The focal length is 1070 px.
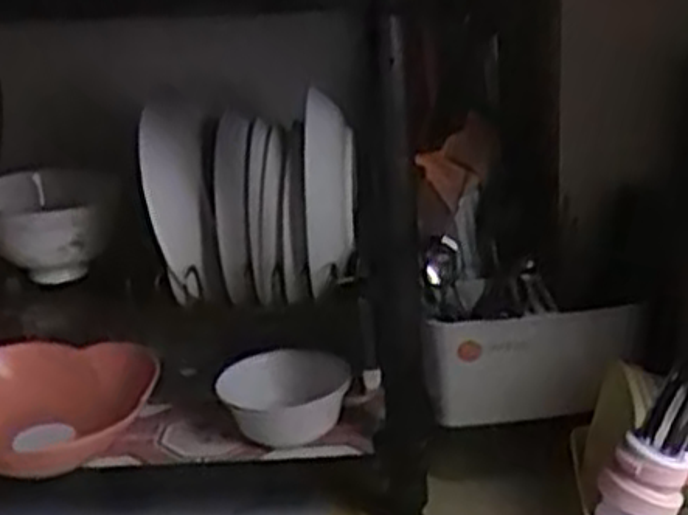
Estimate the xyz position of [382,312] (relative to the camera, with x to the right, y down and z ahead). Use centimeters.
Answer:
(3.4, 4.8, 92.9)

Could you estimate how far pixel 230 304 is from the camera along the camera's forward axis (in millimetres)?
991

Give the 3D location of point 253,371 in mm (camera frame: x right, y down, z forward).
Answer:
(-76, 97, 920)

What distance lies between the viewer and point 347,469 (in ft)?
2.936

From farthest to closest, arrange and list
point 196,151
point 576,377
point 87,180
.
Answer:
1. point 87,180
2. point 196,151
3. point 576,377

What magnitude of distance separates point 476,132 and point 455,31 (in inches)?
3.92

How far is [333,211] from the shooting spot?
3.163 ft

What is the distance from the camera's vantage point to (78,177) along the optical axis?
1.149 m

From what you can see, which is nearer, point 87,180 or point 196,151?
point 196,151

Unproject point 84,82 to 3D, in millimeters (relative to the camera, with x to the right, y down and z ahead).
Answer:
(-246, -166, 1067)

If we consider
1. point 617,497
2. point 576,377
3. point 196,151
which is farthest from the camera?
point 196,151

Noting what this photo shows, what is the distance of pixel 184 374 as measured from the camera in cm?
101.7

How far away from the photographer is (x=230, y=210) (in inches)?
38.83

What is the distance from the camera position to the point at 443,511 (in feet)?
3.090

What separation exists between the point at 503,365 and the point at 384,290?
0.399 feet

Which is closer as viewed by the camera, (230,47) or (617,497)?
(617,497)

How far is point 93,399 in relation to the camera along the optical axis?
3.125 ft

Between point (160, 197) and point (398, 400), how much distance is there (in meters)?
0.277

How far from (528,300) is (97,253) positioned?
1.540ft

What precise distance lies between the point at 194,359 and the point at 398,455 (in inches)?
9.97

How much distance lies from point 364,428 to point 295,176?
233 millimetres

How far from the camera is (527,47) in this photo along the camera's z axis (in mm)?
924

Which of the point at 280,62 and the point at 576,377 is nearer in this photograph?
the point at 576,377
